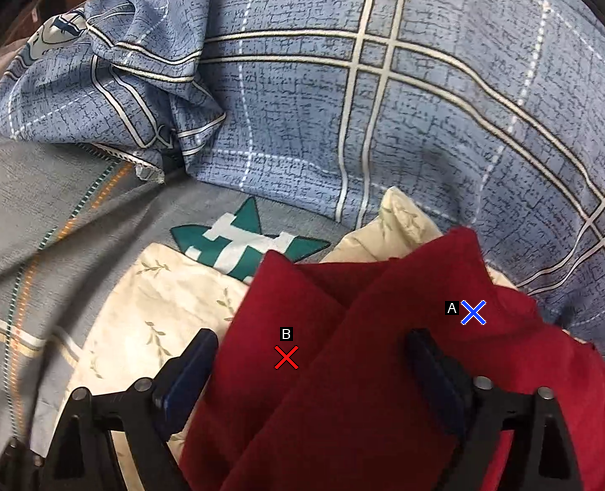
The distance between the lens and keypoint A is 10.2 centimeters.
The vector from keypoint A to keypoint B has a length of 9.1 centimeters.
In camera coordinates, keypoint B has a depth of 9.3 centimeters.
